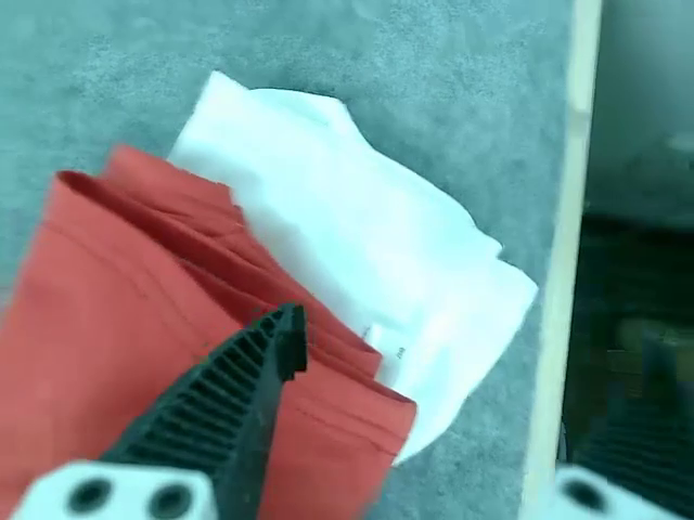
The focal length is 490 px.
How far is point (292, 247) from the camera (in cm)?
18.3
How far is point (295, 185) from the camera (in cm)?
19.6
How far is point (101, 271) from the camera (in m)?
0.16
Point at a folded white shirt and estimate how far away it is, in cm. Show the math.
Position in the image: (358, 249)
Endpoints: (254, 88), (475, 388)
Size in pixels = sqrt((475 - 254)**2 + (388 - 88)**2) = 373 px
Physical size ~ 14.7 cm
Depth = focal length * physical size / size in pixels = 490 * 14.7 / 373 = 19.3 cm
